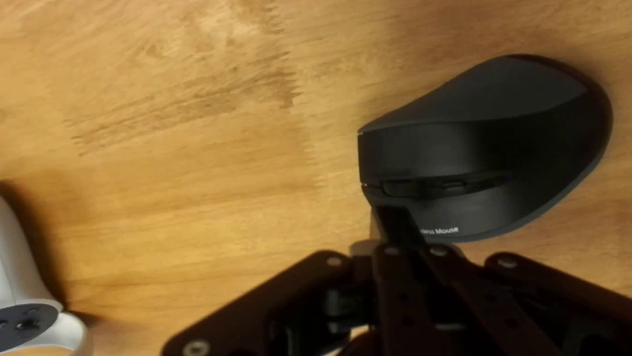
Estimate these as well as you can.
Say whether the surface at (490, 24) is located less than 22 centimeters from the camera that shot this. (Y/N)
Y
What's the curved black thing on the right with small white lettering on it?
It's a computer mouse.
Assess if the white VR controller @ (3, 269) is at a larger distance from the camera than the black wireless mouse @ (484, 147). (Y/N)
Y
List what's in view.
A computer mouse, part of a white controller-like device, a wooden surface and the black gripper.
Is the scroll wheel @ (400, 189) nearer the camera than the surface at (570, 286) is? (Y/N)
N
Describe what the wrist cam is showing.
A black gripper is over a wooden surface, right by a black computer mouse, with part of a white controller-like device at the left edge.
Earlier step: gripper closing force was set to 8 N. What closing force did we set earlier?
8 N
